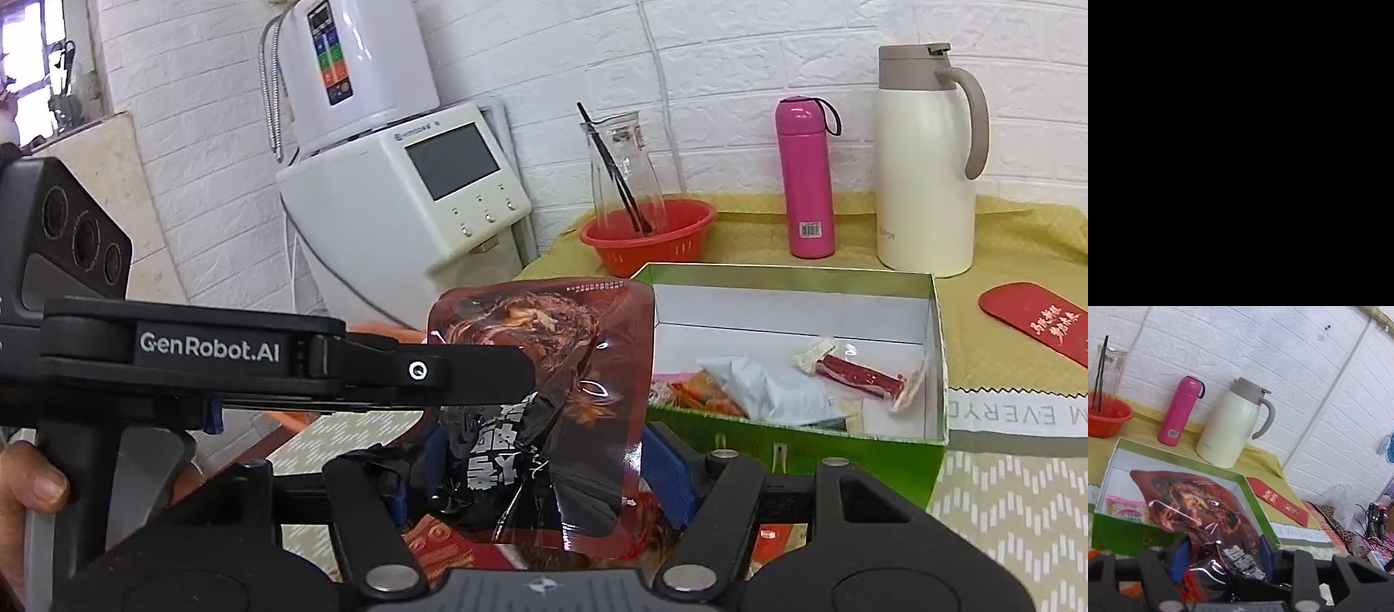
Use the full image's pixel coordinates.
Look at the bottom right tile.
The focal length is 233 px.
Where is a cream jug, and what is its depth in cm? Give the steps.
Position in the image: (1233, 422)
Edges: (1213, 408), (1255, 439)
Span in the image = √((1255 − 1213)² + (439 − 408)²) = 52 px
Real span ≈ 15.0 cm
Depth = focal length × real span ÷ span in the image = 233 × 15.0 ÷ 52 = 67.2 cm
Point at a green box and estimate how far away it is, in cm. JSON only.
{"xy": [1124, 536], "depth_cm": 25.7}
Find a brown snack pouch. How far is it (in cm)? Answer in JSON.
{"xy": [1202, 512], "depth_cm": 16.6}
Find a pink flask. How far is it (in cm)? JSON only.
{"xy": [1179, 411], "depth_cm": 59.2}
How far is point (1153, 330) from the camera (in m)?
0.501
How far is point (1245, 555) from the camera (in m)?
0.161
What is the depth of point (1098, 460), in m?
0.409
